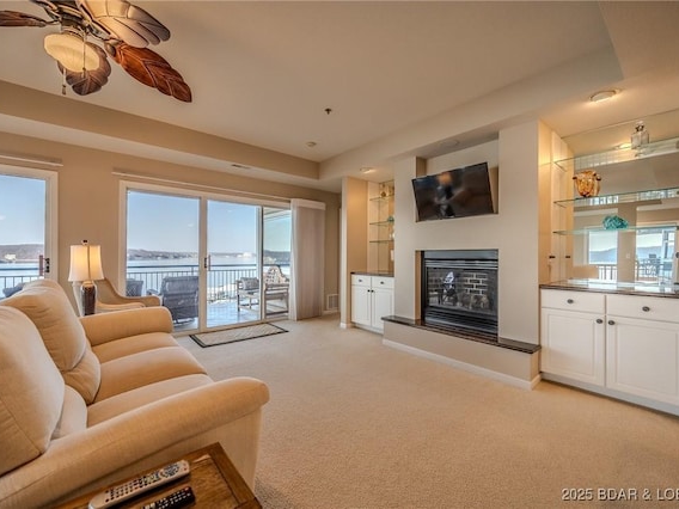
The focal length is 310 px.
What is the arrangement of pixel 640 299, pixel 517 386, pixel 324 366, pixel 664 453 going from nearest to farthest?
pixel 664 453 < pixel 640 299 < pixel 517 386 < pixel 324 366

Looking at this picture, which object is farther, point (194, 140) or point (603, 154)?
point (194, 140)

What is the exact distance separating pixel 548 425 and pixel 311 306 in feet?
13.0

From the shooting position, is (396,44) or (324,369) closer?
(396,44)

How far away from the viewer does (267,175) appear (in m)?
4.73

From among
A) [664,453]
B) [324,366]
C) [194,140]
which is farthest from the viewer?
[194,140]

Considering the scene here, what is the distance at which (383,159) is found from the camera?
396 centimetres

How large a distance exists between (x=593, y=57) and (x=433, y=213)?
1.84m

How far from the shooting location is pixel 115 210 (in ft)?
12.3

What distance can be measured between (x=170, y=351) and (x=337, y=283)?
416cm

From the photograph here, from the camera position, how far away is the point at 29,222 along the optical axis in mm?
3322

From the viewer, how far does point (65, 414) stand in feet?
3.84

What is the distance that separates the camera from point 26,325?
1.18 metres

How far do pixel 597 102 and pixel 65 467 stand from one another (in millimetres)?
3705

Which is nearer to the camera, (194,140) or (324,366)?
(324,366)

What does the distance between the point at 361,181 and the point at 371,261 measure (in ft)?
4.38

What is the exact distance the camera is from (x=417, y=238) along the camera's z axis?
376cm

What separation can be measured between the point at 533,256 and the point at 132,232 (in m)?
4.57

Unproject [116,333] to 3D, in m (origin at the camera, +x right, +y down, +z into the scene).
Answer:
(-1.62, 0.58, 2.29)

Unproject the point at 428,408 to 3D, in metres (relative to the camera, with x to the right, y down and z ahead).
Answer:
(0.67, 1.15, 2.27)

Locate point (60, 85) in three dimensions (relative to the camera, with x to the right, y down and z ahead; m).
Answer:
(-2.47, -1.50, 2.81)

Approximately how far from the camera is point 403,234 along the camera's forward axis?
3926 mm

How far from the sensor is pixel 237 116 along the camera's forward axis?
339cm
